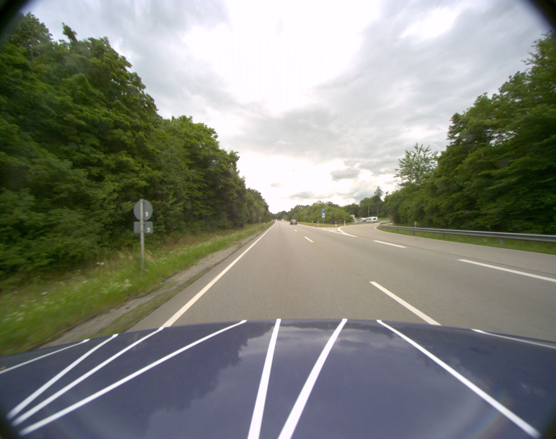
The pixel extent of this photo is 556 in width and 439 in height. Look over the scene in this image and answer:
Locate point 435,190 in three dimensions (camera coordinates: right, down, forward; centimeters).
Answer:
(1694, -333, 2117)

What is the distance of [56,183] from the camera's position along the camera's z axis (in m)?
7.25

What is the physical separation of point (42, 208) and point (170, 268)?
4.85 meters

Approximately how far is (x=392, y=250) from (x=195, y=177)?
16.4 m

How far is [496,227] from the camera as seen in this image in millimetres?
14930

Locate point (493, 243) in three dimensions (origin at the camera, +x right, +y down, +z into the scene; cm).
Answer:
(1175, 120, 1067)

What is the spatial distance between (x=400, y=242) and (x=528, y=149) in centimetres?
952

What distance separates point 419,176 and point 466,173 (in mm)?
12823

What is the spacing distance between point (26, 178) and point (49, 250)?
309 cm

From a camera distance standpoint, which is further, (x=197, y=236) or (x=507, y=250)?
(x=197, y=236)

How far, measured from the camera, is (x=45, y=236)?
6.61 metres

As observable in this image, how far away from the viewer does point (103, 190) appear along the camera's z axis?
28.0 feet

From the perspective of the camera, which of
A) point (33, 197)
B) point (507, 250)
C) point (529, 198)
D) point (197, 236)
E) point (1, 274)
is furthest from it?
point (197, 236)

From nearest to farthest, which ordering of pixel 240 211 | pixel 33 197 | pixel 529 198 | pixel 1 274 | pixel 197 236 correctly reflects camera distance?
pixel 1 274 → pixel 33 197 → pixel 529 198 → pixel 197 236 → pixel 240 211

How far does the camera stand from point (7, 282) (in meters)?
5.71

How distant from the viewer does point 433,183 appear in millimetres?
19870

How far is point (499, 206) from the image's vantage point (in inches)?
491

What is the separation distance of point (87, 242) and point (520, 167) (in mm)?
21144

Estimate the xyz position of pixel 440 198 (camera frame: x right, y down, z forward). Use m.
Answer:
(15.42, -2.18, 18.60)

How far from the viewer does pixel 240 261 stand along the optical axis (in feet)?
26.0

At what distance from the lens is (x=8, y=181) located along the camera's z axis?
647 centimetres

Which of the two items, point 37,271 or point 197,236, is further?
point 197,236
